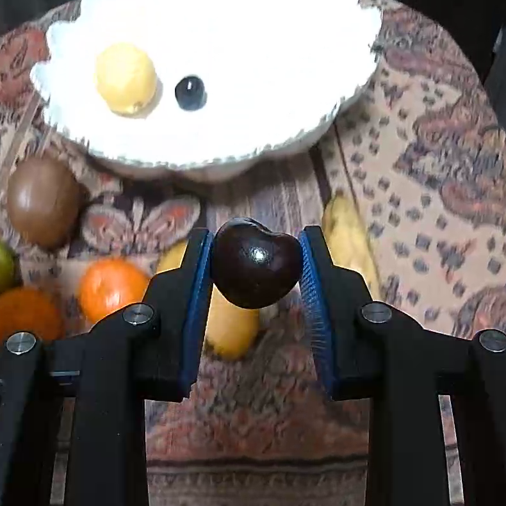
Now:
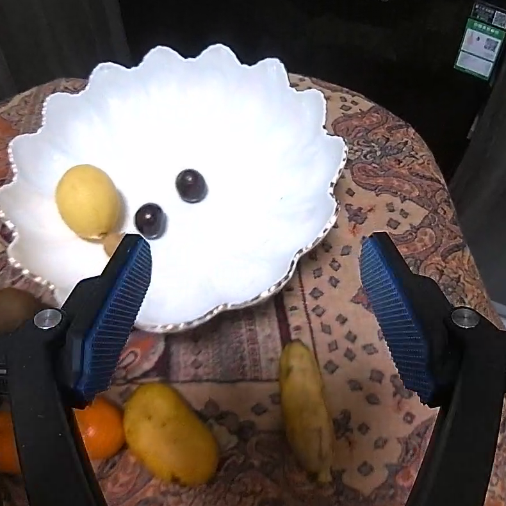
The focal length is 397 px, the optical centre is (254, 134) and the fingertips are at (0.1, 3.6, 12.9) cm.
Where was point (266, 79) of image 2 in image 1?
out of view
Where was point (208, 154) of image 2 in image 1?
[246, 37]
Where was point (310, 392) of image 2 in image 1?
[357, 248]
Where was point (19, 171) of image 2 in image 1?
[56, 54]
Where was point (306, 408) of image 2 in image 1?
[353, 265]
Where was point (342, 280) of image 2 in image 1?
[382, 147]
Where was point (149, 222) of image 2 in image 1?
[190, 92]
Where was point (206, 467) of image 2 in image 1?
[242, 341]
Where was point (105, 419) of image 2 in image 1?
[132, 282]
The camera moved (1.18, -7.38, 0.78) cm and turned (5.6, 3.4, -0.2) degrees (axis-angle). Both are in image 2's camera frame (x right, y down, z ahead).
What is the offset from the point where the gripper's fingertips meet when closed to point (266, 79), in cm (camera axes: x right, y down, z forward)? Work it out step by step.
In image 1: out of view, so can't triangulate
Depth by eye ≈ 37.6 cm
Right of the camera = (x - centre x) * depth / focal length = (266 - 254) * 37.6 / 397 = 1.1 cm
Down from the camera = (y - centre y) * depth / focal length = (79 - 134) * 37.6 / 397 = -5.2 cm
Offset = (right, down, depth) - fingertips = (1.1, -5.2, 37.6) - (0.1, 3.6, 12.9) = (1.0, -8.8, 24.7) cm
If I closed now, would that point be between the fingertips? no
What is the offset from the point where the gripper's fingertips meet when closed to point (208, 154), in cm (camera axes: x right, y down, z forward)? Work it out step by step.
In image 1: (246, 37)
Lens distortion: small
Without the rotation = (246, 37) rotated by (-5.6, -3.4, 0.2) degrees = (223, 77)
Disparity in y = 77 - 154 = -77 px
Pixels from centre = 77 - 134 = -57 px
Depth = (focal length * move down - pixels from centre * move ahead) / disparity = (397 * (-7.38) - (-57) * 0.78) / (-77) = (-2929.86 - (-44.46)) / (-77) = -2885.4 / (-77) = 37.5 cm
Right of the camera = (x - centre x) * depth / focal length = (208 - 254) * 37.5 / 397 = -4.3 cm
Down from the camera = (y - centre y) * depth / focal length = (154 - 134) * 37.5 / 397 = 1.9 cm
Offset = (right, down, depth) - fingertips = (-4.3, 1.9, 37.5) - (0.1, 3.6, 12.9) = (-4.4, -1.7, 24.6) cm
If I closed now, would that point be between the fingertips? no
